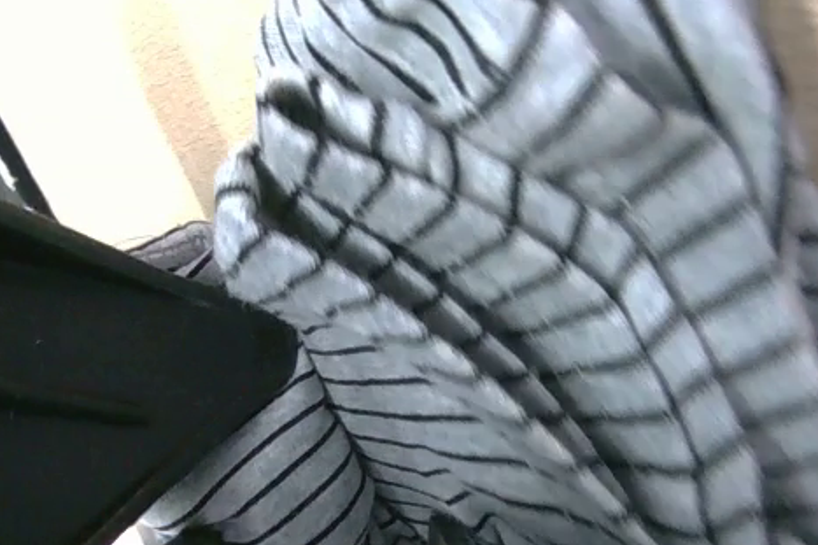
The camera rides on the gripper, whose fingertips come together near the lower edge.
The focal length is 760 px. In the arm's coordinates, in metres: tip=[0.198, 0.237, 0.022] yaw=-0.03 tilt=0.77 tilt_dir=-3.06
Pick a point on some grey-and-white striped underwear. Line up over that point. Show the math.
Grey-and-white striped underwear: at (524, 219)
Spot straight below the gripper: (327, 523)
Offset right in the image: about 0.021 m
Offset up in the image: about 0.079 m
Image right, in the arm's axes = (cos(yaw), sin(yaw)) = (cos(-0.03), sin(-0.03)) = (1.000, -0.030)
Image up, in the arm's axes = (-sin(yaw), cos(yaw)) = (0.030, 1.000)
Move = offset right * image right + offset up * image up = 0.021 * (1.000, -0.030) + 0.079 * (0.030, 1.000) = (0.023, 0.078) m
New position = tip + move = (0.198, 0.237) + (0.023, 0.078) = (0.221, 0.315) m
Distance to move = sqrt(0.023^2 + 0.078^2) = 0.081 m
Already lined up (within 0.02 m)? 0.081 >= 0.02, so no
